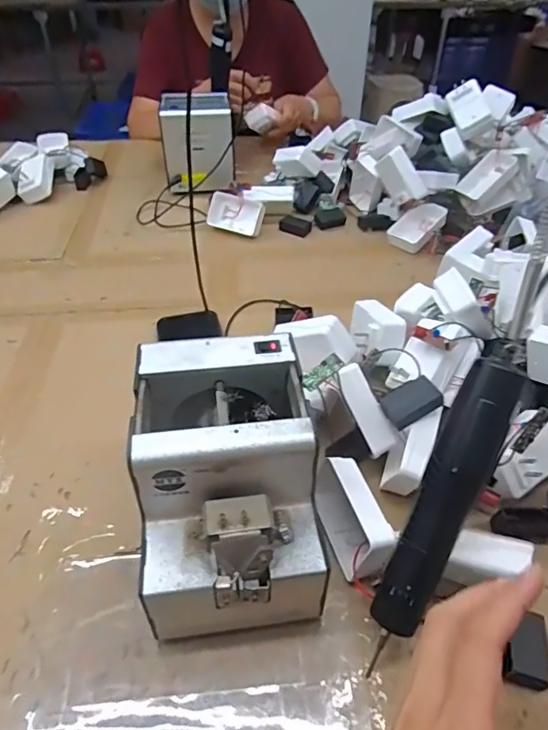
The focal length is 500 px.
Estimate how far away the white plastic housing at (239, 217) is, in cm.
83.3
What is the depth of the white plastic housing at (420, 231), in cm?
81.1
